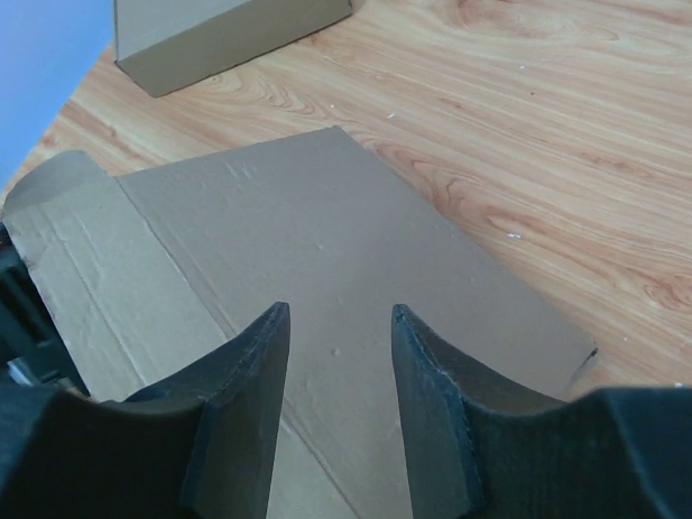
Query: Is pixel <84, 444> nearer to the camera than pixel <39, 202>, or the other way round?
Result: Pixel <84, 444> is nearer the lens.
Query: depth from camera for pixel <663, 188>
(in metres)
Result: About 0.334m from the camera.
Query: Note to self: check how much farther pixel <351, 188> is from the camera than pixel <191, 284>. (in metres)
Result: Around 0.085m, I think.
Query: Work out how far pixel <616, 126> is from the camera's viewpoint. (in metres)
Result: Around 0.357m.
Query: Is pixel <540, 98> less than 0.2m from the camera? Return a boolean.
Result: False
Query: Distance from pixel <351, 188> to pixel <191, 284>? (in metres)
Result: ~0.135m
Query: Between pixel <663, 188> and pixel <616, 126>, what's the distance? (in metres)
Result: roughly 0.064m
